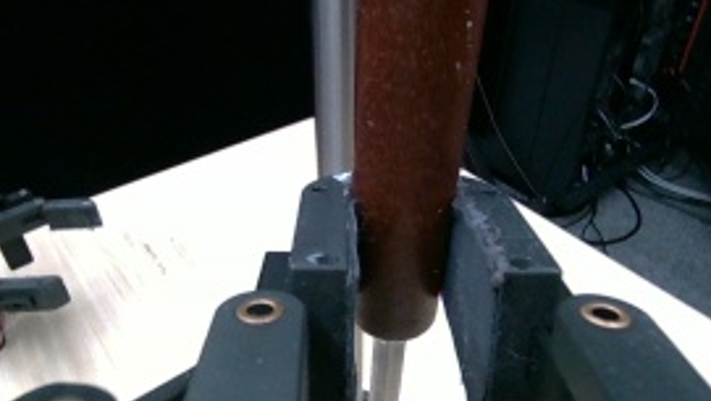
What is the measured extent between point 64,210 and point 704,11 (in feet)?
5.880

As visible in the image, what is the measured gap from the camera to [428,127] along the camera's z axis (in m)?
0.080

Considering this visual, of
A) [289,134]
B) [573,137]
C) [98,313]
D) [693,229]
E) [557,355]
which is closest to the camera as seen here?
[557,355]

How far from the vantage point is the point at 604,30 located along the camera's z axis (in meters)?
1.307

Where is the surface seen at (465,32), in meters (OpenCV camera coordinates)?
(0.015, -0.023, 0.076)

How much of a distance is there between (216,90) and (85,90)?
24.8cm

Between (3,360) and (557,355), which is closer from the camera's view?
(557,355)

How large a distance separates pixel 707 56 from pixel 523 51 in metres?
0.618

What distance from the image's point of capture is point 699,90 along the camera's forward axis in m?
1.723

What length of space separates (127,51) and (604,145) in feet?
4.224

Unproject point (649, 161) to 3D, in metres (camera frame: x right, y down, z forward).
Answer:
(0.926, -0.125, 1.813)

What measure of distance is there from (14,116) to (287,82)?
1.729 ft

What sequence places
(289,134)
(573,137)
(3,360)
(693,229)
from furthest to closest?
(693,229), (573,137), (289,134), (3,360)

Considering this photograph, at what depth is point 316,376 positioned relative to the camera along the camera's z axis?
7.6 cm

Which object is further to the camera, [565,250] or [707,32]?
[707,32]

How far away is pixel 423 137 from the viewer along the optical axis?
81 mm

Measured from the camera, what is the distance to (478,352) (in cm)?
8.0

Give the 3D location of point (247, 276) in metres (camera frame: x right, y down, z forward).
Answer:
(-0.097, 0.068, 0.516)

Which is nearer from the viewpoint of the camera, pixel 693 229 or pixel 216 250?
pixel 216 250

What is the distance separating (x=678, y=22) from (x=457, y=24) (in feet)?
6.189

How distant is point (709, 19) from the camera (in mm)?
1628

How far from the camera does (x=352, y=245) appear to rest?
3.18 inches

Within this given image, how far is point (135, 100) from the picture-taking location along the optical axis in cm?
98.8
